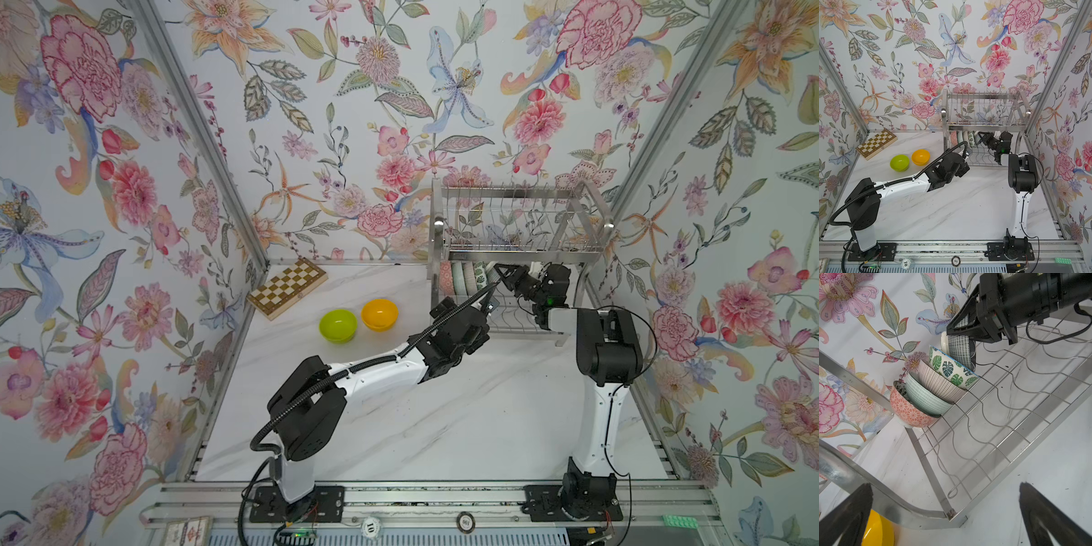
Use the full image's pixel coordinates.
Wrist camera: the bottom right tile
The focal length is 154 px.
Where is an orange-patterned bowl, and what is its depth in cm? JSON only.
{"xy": [911, 412], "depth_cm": 27.3}
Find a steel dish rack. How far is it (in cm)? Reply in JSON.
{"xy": [1036, 405], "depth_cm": 28.2}
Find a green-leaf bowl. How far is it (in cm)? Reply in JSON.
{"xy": [949, 367], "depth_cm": 27.4}
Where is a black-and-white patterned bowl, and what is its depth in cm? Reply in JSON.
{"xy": [962, 346], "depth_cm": 27.0}
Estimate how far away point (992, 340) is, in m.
0.239
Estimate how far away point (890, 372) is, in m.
0.471
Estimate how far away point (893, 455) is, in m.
0.405
